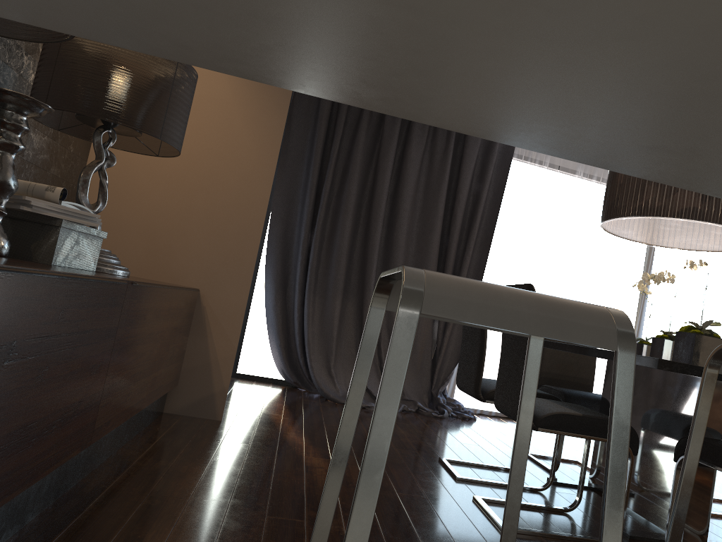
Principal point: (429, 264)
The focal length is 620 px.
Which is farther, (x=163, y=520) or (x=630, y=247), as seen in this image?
(x=630, y=247)

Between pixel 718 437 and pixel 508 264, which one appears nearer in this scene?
pixel 718 437

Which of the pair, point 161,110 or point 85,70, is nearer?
point 85,70

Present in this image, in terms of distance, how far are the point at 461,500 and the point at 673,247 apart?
1899 mm

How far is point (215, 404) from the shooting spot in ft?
11.2

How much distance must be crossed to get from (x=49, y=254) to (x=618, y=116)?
2065 mm

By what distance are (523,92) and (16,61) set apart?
2577mm

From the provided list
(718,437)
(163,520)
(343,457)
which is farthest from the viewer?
(718,437)

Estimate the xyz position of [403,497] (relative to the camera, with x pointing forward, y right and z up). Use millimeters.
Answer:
(2588, -108, -971)

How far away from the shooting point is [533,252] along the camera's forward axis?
5939 mm

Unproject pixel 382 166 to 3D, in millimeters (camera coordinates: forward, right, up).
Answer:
(5268, -396, 831)

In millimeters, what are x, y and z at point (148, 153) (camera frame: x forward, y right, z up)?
(2926, -1324, 525)

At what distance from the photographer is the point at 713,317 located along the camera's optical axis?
6.55 metres

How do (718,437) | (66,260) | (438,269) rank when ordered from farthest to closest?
(438,269)
(718,437)
(66,260)

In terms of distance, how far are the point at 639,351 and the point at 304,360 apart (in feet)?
9.15

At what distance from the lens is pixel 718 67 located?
48 cm

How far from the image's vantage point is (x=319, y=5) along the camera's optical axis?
0.50m

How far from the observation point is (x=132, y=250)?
336 cm

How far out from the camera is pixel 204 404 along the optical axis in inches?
134

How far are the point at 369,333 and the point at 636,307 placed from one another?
5578mm

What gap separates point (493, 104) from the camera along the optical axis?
0.64 metres

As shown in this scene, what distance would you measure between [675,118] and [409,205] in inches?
190

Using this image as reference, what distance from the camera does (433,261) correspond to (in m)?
5.44
